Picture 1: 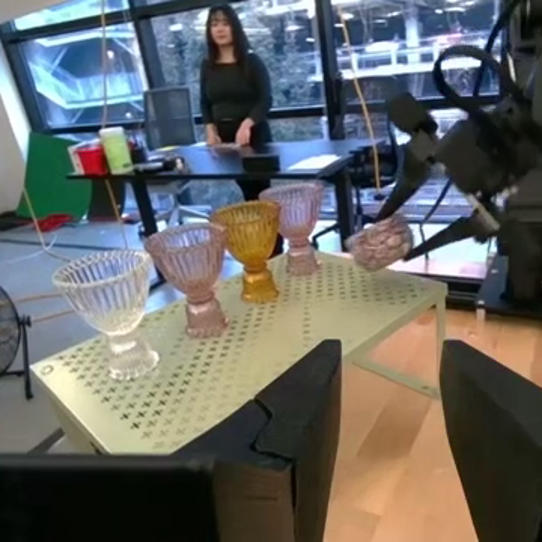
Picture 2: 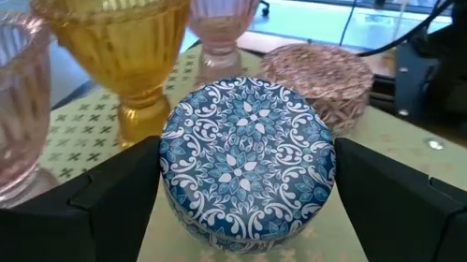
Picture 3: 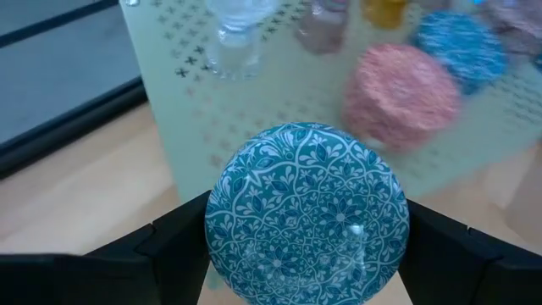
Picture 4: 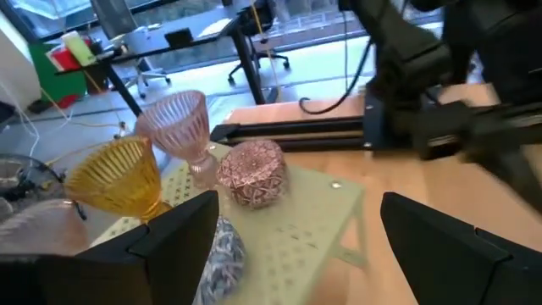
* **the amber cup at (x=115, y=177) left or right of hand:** left
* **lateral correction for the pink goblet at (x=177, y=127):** 93 millimeters to the left
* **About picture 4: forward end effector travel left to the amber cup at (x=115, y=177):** 85 millimeters
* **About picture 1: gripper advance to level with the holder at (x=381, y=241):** 350 millimeters
